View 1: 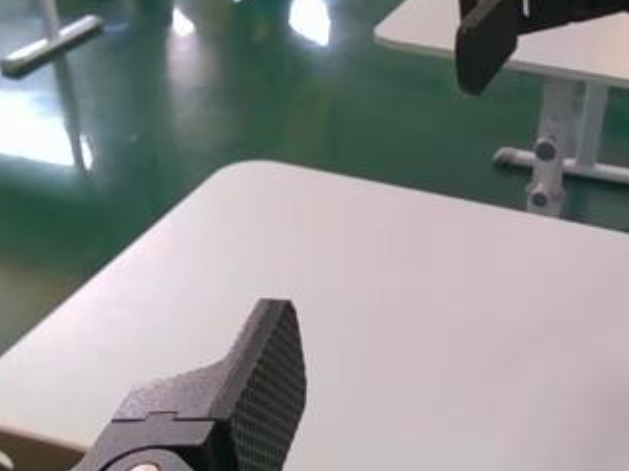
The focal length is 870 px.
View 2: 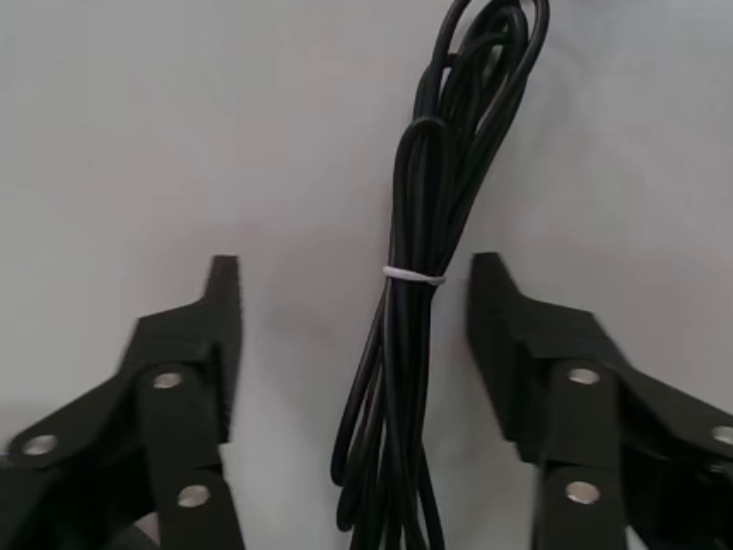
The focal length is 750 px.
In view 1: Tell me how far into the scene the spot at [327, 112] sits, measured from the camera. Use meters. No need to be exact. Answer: Close to 2.8 m.
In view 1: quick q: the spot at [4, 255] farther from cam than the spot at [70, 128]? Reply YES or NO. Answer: NO
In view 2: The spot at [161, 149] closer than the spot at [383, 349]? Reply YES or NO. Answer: NO
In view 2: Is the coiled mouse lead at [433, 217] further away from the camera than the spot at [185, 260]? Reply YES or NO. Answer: NO
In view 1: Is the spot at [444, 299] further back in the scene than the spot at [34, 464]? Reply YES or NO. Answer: YES
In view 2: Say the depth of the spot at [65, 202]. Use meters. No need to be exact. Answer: I'd say 0.2 m.
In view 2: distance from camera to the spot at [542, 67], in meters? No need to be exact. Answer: I'd say 0.2 m.
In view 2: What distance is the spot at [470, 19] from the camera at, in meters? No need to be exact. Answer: 0.2 m from the camera.
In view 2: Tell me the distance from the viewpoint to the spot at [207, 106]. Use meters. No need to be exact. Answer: 0.2 m.
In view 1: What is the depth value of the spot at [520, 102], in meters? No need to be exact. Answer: I'd estimate 2.9 m.
